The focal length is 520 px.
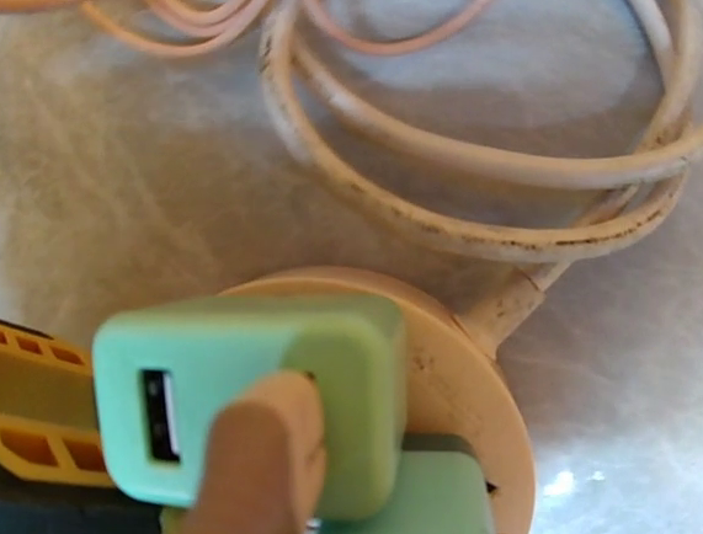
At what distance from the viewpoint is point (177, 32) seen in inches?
5.22

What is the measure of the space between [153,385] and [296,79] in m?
0.09

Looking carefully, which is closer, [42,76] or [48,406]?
[48,406]

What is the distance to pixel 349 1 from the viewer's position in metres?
0.12

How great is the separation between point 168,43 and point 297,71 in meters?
0.04

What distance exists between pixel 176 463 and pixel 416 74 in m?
0.10

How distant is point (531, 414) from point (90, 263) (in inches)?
5.22

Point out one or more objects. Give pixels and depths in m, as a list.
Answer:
- green charger plug (415, 524): 0.063 m

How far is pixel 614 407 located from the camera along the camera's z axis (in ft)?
0.41

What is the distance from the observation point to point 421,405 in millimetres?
101

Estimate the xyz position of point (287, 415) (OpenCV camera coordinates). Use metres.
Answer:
(-0.007, 0.016, 0.054)

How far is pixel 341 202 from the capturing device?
130 millimetres

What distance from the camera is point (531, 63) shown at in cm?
12.1

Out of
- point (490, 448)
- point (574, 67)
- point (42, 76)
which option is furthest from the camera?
point (42, 76)

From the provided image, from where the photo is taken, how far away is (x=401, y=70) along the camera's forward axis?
4.93 inches

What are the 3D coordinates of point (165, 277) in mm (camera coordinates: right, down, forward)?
(-52, 3, 138)

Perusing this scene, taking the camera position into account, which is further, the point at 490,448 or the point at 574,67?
the point at 574,67

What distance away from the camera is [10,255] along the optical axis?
5.74 inches
